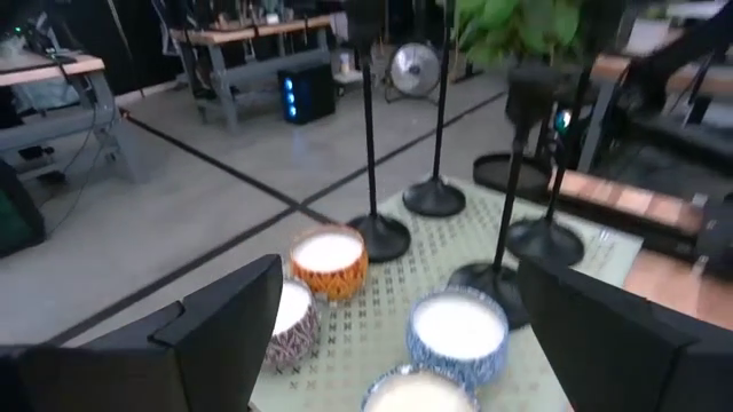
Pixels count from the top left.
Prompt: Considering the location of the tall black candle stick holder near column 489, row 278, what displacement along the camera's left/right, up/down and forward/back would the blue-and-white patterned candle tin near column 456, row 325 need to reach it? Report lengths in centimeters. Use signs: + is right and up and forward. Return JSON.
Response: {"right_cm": 3.7, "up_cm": 2.2, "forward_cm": 4.7}

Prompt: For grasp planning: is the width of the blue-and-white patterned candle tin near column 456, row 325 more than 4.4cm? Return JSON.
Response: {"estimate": true}

